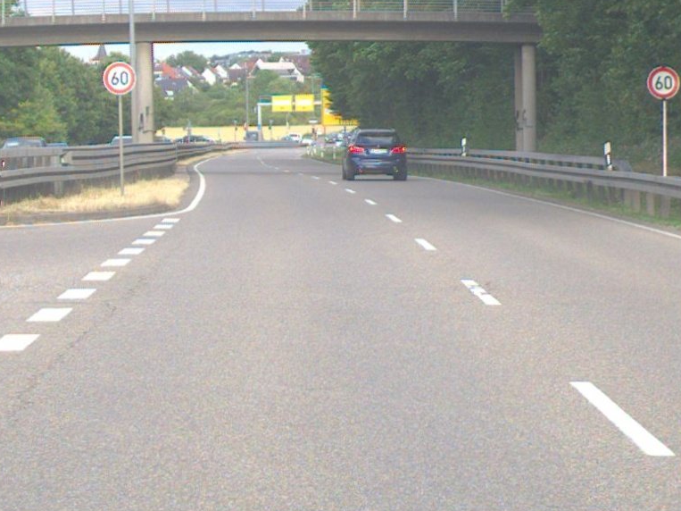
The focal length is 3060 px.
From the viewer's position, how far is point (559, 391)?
1787 centimetres

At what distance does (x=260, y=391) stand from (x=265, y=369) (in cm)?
168

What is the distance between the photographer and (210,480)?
13.2 m

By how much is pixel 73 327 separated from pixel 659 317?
190 inches

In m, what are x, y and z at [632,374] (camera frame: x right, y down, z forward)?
(1.80, 0.73, 18.84)

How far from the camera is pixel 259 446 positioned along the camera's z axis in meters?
14.6

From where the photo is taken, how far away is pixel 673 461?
14.0 metres

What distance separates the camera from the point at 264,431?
49.5ft

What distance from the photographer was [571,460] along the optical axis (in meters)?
14.0

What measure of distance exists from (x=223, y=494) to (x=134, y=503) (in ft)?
1.54

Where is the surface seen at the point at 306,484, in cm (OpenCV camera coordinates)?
(-14, 96, 1292)

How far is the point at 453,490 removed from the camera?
42.1ft

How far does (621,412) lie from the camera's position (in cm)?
1636

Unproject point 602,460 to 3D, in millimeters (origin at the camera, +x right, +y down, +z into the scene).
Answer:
(1193, 926, 13974)

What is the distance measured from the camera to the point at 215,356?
2009 centimetres
